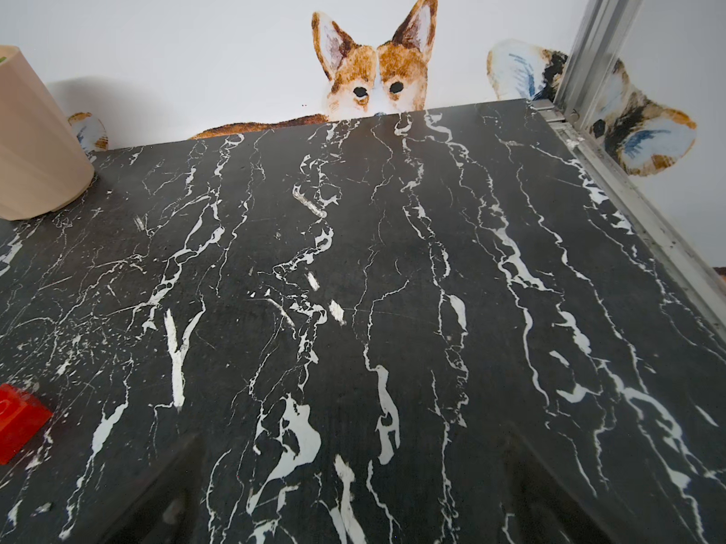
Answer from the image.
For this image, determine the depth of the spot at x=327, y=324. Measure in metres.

0.224 metres

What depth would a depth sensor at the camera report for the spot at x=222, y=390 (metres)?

0.200 metres

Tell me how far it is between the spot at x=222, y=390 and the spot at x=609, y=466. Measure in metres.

0.226 metres

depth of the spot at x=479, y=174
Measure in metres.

0.316 metres

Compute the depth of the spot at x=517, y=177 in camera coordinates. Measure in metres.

0.306 metres

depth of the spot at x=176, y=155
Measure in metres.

0.389 metres

